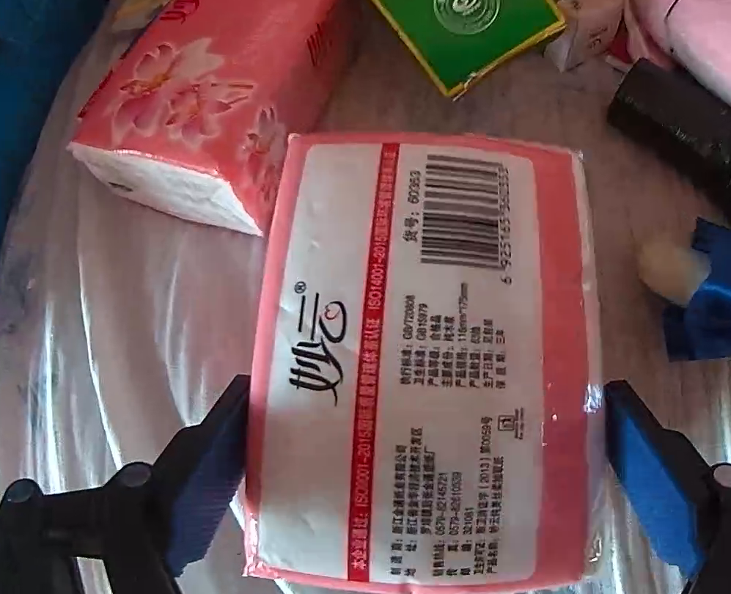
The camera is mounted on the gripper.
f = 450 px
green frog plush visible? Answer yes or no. No.
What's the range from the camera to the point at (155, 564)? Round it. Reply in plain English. Seen from the camera, the point at (155, 564) lies at a depth of 5 cm.
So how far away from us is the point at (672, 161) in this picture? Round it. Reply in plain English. The point at (672, 161) has a depth from the camera of 15 cm.
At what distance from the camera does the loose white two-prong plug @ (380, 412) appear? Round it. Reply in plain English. I don't see a loose white two-prong plug.
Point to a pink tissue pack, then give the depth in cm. (420, 349), 10 cm
